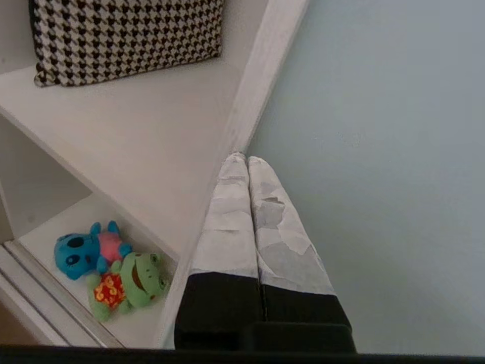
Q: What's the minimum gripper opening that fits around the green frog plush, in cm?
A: 12.1
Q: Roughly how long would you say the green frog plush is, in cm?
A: 17.7
